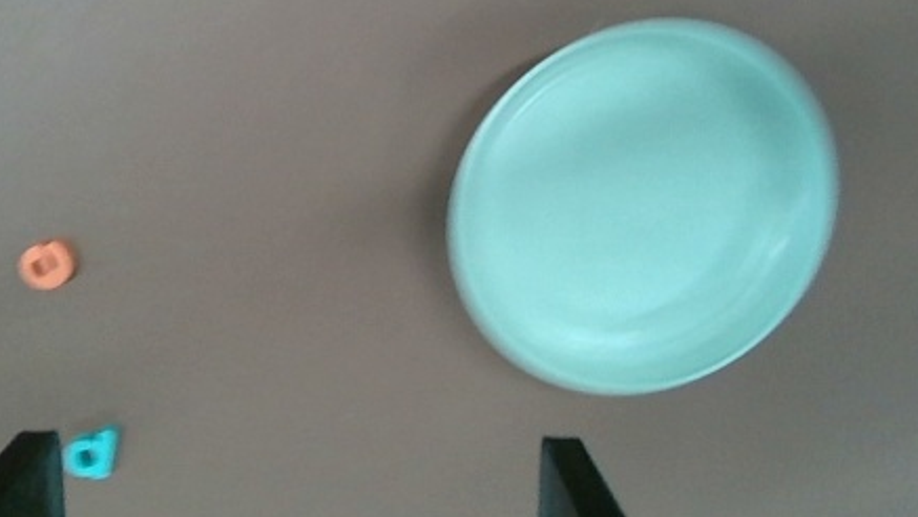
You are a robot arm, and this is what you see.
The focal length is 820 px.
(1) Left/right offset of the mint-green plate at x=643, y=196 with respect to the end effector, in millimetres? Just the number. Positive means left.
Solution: -164
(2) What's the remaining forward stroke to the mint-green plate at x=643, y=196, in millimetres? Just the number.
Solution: 273
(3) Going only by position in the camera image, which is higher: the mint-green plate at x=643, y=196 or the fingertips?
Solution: the mint-green plate at x=643, y=196
